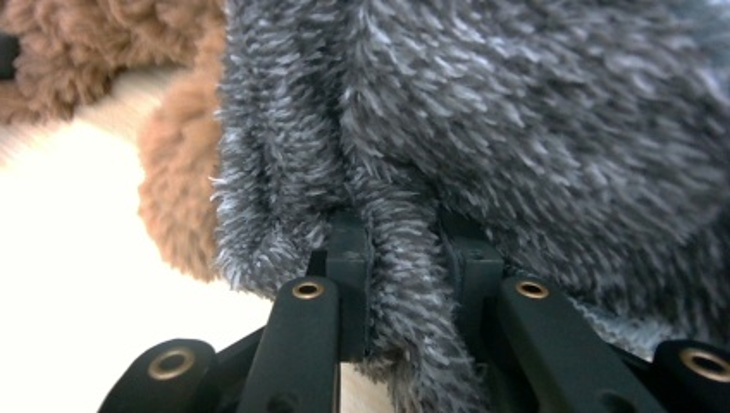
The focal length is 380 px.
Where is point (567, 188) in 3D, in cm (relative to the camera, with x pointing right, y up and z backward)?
(4.0, 0.4, -7.4)

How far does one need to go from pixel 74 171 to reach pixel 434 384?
0.178 m

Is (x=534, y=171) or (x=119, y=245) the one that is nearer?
(x=534, y=171)

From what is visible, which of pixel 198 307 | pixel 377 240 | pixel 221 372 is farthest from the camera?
pixel 198 307

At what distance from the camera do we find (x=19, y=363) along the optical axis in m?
0.141

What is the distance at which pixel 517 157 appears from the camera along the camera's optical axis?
0.075 meters

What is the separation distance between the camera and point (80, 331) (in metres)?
0.144

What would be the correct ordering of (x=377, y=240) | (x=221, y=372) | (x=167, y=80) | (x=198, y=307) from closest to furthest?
(x=221, y=372) < (x=377, y=240) < (x=198, y=307) < (x=167, y=80)

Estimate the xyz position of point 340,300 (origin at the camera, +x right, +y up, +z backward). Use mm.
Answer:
(-5, -18, -73)

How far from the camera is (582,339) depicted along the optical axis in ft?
0.186

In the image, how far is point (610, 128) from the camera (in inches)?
2.74

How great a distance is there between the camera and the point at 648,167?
69mm

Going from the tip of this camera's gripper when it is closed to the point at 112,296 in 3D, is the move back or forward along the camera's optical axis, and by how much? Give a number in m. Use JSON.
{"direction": "forward", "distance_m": 0.036}

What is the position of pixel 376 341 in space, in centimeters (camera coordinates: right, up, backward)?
(0.3, -2.9, -8.1)

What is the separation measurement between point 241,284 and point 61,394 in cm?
9.9

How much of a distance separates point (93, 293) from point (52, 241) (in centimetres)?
3.1

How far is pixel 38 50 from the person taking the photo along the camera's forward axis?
14.6cm

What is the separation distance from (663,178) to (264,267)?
0.091 m

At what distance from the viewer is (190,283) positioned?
15.0 cm

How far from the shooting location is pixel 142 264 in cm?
15.3

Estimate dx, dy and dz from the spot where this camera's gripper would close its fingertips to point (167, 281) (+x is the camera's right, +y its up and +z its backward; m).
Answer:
(-0.088, -0.024, -0.038)

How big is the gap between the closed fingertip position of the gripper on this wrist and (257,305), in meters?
0.068

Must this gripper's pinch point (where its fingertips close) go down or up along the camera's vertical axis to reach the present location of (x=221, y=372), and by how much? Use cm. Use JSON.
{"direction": "down", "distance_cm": 2.1}

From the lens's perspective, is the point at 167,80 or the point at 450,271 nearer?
the point at 450,271

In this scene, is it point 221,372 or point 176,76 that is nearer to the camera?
point 221,372

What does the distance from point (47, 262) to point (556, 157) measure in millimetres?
190

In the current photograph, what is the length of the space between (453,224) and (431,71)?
0.034 m
